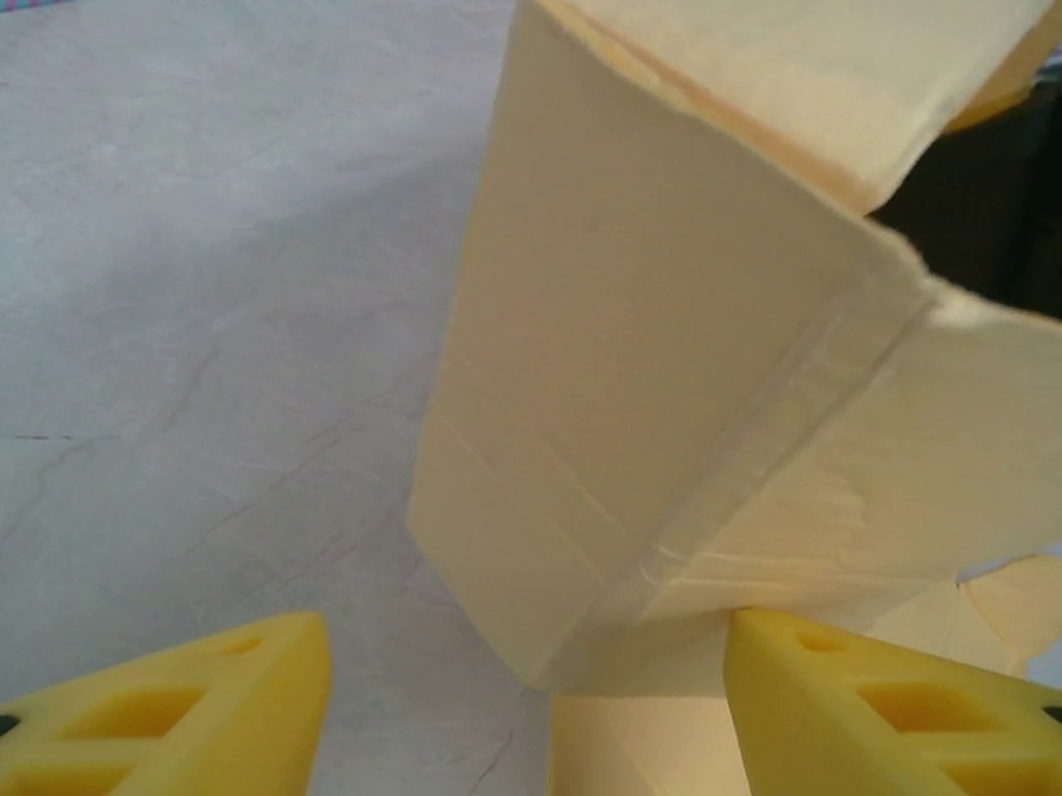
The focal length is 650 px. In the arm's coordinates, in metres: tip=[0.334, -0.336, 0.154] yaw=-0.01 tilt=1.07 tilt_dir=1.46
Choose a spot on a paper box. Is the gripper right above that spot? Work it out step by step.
Paper box: pixel (717, 398)
Spot straight below the gripper: (446, 752)
Error right in the image ≈ 0.010 m
Error up in the image ≈ 0.011 m
Image right, in the arm's axes = (cos(yaw), sin(yaw)) = (cos(-0.01), sin(-0.01)) = (1.000, -0.010)
Image up, in the arm's axes = (-sin(yaw), cos(yaw)) = (0.010, 1.000)
Move = error right · image right + error up · image up = 0.010 · (1.000, -0.010) + 0.011 · (0.010, 1.000) = (0.010, 0.011) m
Target = tip + move = (0.334, -0.336) + (0.010, 0.011) = (0.344, -0.325) m
Distance to move = √(0.010² + 0.011²) = 0.015 m
Lined up (within 0.02 m)? 0.015 < 0.02, so yes
